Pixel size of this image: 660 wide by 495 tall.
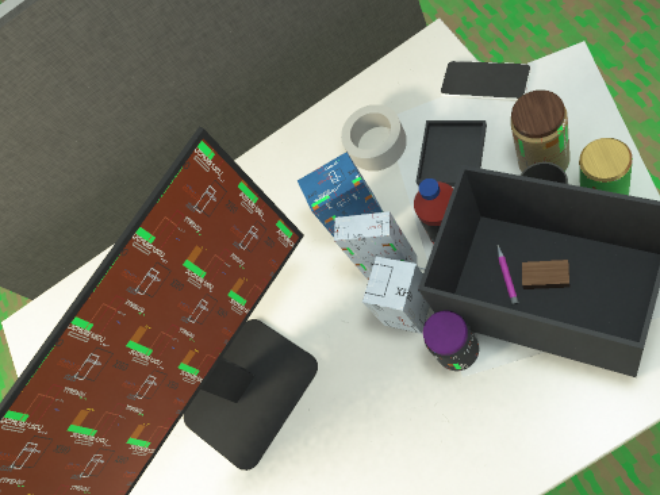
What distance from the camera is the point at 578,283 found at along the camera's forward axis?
1.066 meters

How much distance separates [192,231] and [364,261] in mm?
326

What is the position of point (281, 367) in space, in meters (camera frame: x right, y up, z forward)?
(-0.081, -0.203, 1.175)

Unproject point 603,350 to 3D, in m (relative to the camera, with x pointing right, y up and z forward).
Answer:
(0.366, -0.138, 0.918)

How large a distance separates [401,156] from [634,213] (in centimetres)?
44.4

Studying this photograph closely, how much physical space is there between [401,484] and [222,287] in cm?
40.5

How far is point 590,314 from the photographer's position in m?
1.042

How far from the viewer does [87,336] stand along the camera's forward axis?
0.815m

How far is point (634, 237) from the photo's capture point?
1018 mm

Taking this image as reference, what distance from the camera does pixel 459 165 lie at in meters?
1.213

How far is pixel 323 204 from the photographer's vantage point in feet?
3.579

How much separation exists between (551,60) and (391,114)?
0.978 ft

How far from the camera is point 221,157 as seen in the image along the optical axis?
0.862 meters

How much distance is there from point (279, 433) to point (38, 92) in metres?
0.711

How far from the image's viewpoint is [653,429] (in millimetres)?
1755

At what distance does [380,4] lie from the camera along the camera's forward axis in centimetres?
142.7

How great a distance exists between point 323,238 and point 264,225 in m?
0.271

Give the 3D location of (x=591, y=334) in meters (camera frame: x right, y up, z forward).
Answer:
(0.331, -0.110, 0.869)
